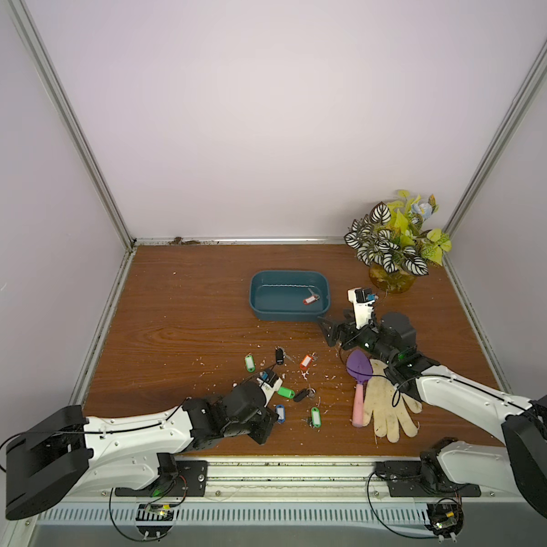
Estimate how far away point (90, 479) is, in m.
0.511
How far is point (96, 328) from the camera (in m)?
1.074
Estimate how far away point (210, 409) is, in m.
0.644
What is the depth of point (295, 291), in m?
1.097
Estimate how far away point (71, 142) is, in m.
0.933
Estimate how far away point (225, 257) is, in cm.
121.2
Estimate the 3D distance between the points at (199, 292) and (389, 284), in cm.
62.6
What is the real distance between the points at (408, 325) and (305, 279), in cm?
44.1
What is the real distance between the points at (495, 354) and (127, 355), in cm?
110.1
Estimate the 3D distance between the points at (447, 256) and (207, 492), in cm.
111.6
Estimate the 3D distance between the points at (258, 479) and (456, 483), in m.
0.411
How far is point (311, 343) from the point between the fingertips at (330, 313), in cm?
16.7
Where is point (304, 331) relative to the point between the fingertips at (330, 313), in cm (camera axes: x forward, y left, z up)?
14.9, 5.0, -7.4
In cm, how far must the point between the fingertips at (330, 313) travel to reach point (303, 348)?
17.3
